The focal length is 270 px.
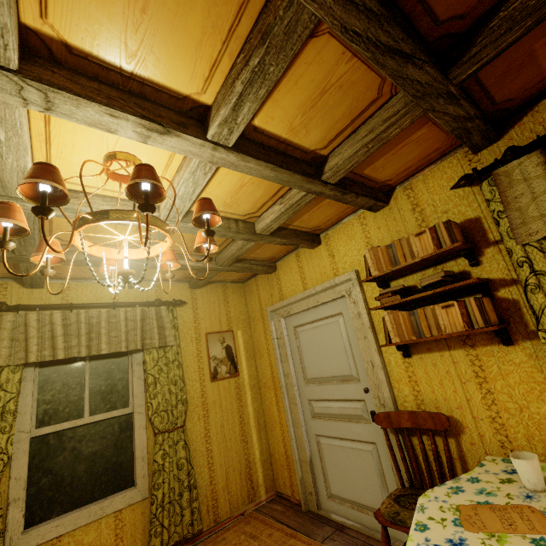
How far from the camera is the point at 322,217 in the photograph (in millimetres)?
2742

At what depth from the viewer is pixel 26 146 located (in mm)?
1262

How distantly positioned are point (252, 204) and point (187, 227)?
0.57m

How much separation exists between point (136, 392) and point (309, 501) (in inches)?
90.6

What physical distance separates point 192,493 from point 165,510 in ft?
0.96

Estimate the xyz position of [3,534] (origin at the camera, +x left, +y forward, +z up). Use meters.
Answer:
(2.15, 2.18, -2.09)

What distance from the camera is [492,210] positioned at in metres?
1.74

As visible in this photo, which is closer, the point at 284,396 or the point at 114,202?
the point at 114,202

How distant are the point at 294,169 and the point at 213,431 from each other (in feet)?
10.5

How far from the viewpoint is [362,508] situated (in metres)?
2.64

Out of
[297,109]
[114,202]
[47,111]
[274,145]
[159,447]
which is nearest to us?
[47,111]

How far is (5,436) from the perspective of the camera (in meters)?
2.29

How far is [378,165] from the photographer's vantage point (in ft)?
6.83

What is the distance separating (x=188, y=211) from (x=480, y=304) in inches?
84.5

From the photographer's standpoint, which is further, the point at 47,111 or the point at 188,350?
the point at 188,350

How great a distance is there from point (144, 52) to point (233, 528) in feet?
13.6

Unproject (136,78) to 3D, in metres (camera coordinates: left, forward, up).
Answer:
(0.58, 1.17, 0.83)

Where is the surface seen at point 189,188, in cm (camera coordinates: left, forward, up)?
(53, 175, 54)

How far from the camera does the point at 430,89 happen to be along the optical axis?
1.35 m

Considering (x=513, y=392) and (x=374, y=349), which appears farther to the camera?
(x=374, y=349)

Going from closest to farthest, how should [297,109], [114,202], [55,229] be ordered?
1. [297,109]
2. [114,202]
3. [55,229]

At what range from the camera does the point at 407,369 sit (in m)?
2.28

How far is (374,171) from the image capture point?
2.13m
